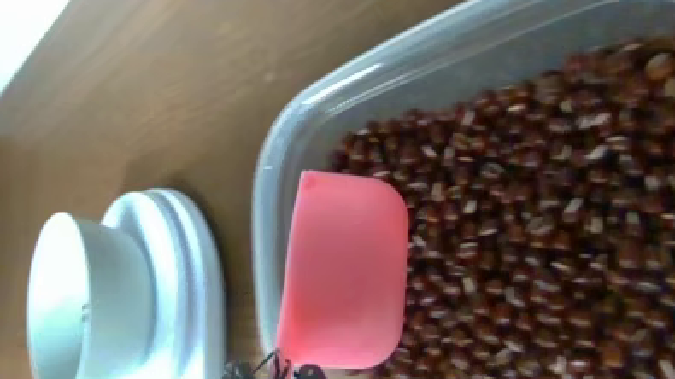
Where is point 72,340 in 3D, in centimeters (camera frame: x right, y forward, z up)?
(-18.7, 37.5, -10.7)

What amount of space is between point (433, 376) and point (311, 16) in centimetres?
21.1

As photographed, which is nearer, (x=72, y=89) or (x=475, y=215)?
(x=475, y=215)

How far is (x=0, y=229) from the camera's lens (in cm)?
81.9

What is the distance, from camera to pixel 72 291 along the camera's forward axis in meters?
0.388

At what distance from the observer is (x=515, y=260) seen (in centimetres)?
16.4

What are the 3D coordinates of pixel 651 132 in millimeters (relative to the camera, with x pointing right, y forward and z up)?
(76, 142, 14)

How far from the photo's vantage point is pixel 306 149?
0.206 m

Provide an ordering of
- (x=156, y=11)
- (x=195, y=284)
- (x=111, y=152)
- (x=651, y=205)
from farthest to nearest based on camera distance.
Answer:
(x=111, y=152) > (x=156, y=11) > (x=195, y=284) > (x=651, y=205)

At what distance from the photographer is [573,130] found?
0.155m

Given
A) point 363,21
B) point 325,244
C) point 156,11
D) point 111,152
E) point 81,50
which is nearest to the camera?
point 325,244

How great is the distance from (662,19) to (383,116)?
0.281 ft

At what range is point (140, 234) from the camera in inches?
13.77

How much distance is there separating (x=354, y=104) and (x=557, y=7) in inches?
2.84

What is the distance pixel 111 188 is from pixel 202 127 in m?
0.166

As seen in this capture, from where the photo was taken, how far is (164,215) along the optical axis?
1.135 ft

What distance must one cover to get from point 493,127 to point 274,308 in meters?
0.095

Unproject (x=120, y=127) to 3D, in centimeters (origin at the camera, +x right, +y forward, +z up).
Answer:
(-20.3, 50.0, 5.8)

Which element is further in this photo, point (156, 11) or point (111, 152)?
point (111, 152)

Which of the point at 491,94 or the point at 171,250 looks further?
the point at 171,250

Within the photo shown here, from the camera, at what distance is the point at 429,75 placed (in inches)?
6.72

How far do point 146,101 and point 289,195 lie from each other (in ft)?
1.001

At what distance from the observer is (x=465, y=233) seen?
17.4cm
